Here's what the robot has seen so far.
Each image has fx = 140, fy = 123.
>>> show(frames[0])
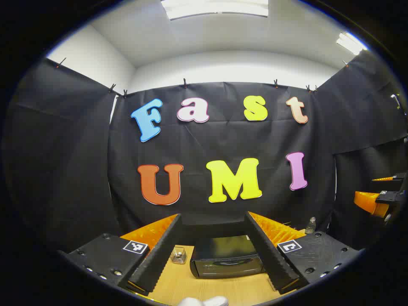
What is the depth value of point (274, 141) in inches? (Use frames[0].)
31.9 in
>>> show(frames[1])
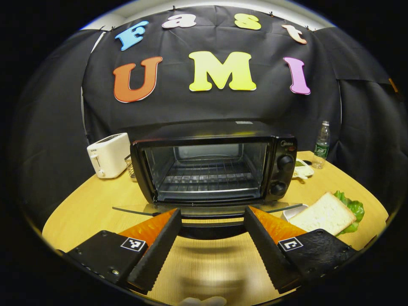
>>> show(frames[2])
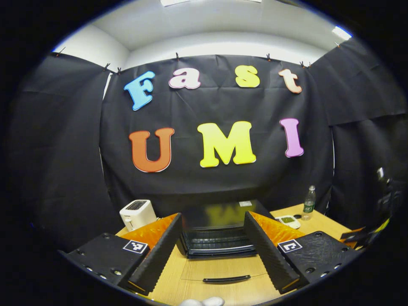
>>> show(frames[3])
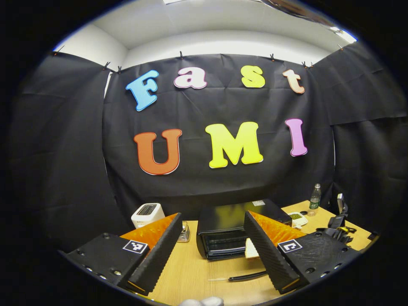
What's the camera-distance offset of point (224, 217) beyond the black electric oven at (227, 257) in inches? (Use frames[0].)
11.2 in
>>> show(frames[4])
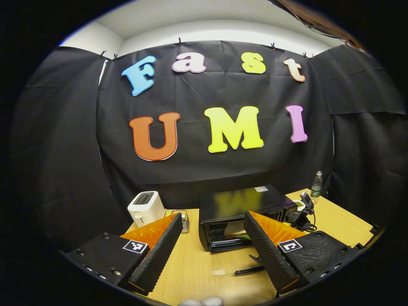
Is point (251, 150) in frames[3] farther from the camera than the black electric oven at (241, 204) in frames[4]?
yep
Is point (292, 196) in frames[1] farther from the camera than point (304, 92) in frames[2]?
nope
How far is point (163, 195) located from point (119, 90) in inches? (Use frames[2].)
37.2 in
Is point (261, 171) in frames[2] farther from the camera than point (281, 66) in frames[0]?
nope
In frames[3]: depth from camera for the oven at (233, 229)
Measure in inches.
13.9 in
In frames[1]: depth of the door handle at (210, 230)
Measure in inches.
5.2 in
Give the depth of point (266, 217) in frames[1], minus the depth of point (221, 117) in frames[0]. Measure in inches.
-30.8 in
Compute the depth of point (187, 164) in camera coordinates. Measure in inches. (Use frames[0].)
32.4 in
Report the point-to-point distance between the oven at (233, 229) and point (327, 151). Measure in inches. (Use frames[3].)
40.7 in
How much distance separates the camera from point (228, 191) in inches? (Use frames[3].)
30.1 in
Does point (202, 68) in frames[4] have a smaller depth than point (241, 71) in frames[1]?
nope
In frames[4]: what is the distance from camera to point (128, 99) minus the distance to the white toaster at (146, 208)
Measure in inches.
8.4 in
